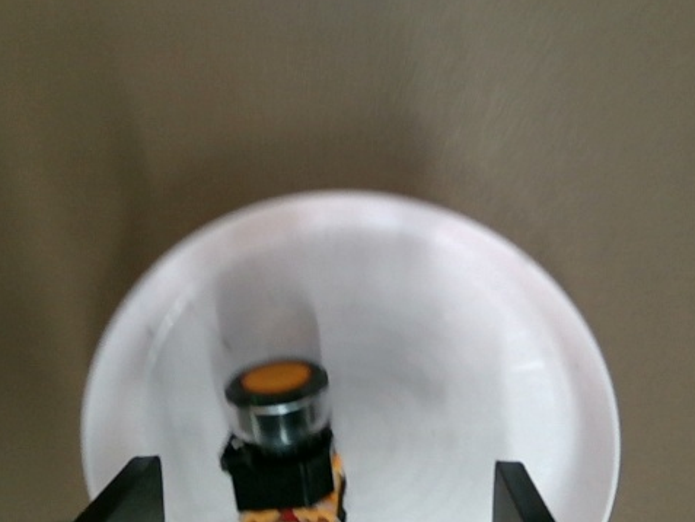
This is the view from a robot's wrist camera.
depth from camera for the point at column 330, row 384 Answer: Depth: 8.0 inches.
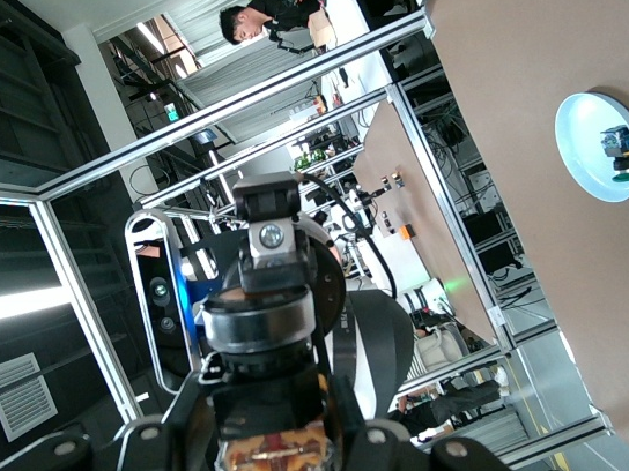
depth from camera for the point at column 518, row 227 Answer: Depth: 45.8 inches.
